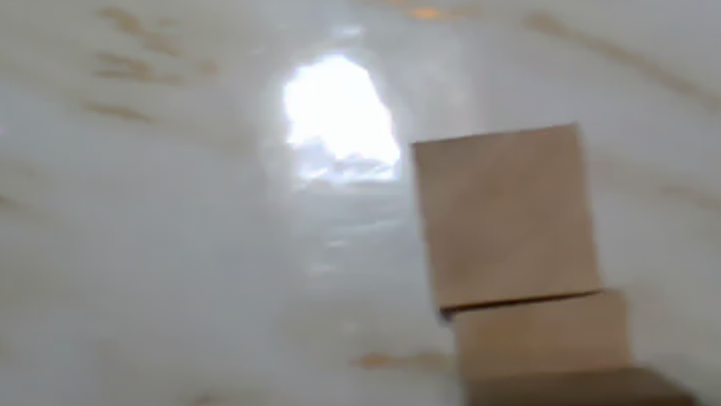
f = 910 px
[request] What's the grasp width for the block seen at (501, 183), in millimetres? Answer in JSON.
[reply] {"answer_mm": 56}
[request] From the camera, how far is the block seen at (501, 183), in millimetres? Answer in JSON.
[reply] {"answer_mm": 310}
